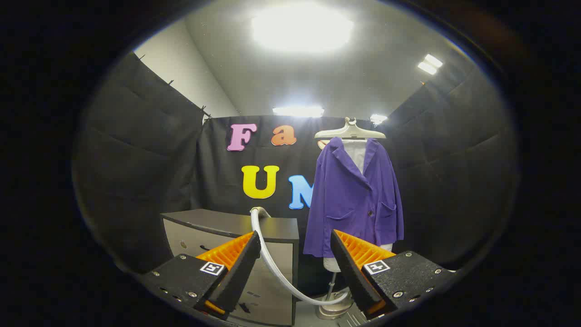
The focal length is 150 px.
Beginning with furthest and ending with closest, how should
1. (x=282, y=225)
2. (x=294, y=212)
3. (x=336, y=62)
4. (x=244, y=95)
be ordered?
1. (x=244, y=95)
2. (x=336, y=62)
3. (x=294, y=212)
4. (x=282, y=225)

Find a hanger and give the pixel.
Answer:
[349, 133]

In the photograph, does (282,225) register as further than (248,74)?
No

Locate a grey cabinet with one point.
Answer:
[234,233]

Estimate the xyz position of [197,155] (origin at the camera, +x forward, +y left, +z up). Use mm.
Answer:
(1209, 937, 153)

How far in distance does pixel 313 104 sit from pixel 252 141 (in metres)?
1.93

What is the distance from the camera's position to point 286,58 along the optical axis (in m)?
1.50

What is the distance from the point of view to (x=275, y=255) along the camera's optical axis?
16.16 inches

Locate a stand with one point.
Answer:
(333, 309)

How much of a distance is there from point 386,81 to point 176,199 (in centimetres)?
328.8

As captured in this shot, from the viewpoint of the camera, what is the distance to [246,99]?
2456mm

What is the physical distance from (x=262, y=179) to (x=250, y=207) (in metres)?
0.29

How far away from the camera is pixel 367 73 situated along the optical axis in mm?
1625

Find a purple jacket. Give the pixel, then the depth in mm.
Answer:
(356, 200), 623 mm

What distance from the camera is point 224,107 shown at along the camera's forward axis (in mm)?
2214

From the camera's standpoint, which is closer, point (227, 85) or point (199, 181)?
point (199, 181)

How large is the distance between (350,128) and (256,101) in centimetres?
245.2

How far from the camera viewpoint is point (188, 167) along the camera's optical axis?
43.80 inches

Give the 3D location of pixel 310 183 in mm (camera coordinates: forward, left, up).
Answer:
(1209, -132, -134)

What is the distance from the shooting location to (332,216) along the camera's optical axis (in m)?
0.62

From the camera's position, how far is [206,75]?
1.44 meters
